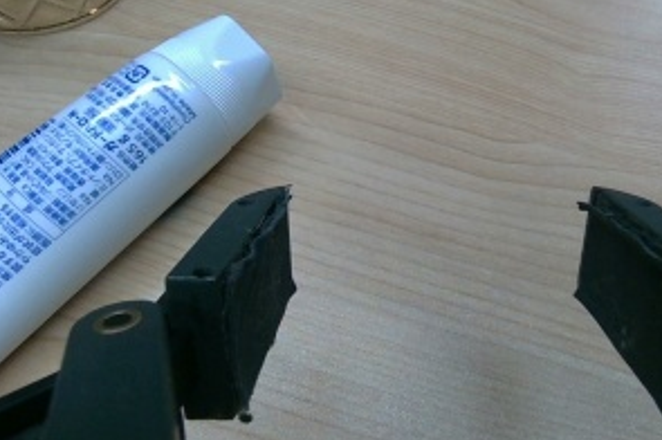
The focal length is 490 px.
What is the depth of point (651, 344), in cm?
7.8
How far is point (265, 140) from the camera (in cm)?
17.7
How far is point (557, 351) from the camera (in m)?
0.136
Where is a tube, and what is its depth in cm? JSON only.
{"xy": [23, 232], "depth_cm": 12.0}
